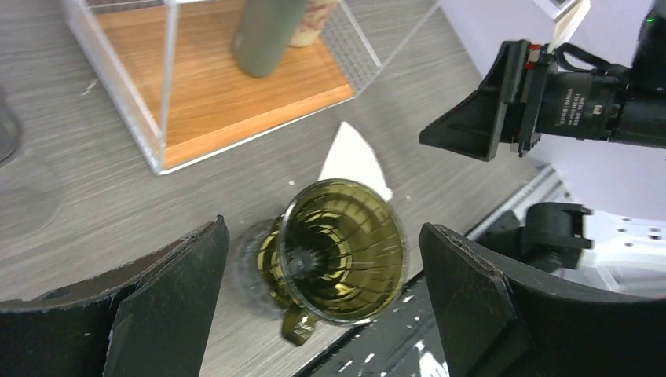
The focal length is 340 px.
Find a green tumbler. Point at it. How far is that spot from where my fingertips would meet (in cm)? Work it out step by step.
Where the fingertips would meet: pixel (325, 231), depth: about 14.9 cm
Green tumbler: pixel (271, 17), depth: about 35.3 cm
Ahead = object depth - fingertip depth = 35.3 - 14.9 = 20.4 cm
Right of the fingertips: about -6.1 cm
Down from the fingertips: about -19.8 cm
Straight-line distance = sqrt(ahead^2 + right^2 + down^2) = sqrt(20.4^2 + (-6.1)^2 + (-19.8)^2) = 29.1 cm
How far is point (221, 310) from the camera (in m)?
0.351
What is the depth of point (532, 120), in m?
0.295
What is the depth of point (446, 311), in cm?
12.0
